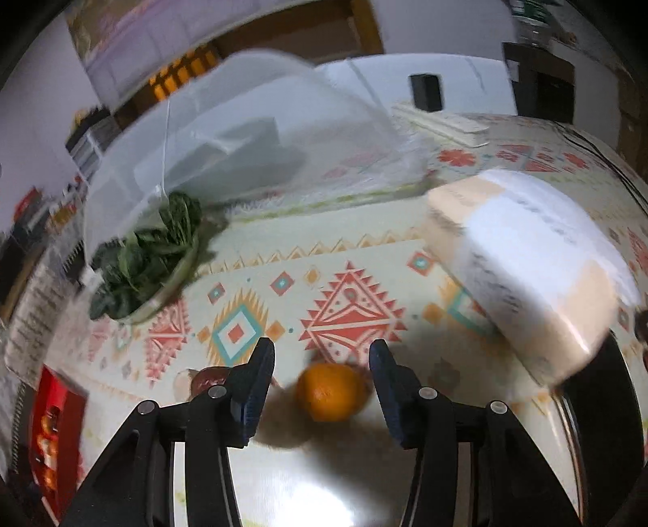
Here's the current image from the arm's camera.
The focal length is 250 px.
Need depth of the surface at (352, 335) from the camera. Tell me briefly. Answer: The surface at (352, 335) sits about 16.0 cm away.
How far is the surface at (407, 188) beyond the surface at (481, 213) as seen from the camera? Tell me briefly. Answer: 10.0 cm.
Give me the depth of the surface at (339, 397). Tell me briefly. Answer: Roughly 10.9 cm.
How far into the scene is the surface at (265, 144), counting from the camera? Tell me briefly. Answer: Around 24.2 cm.
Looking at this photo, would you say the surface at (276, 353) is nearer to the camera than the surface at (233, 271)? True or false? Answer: True.
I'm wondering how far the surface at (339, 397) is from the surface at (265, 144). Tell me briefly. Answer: It's about 25.5 cm.
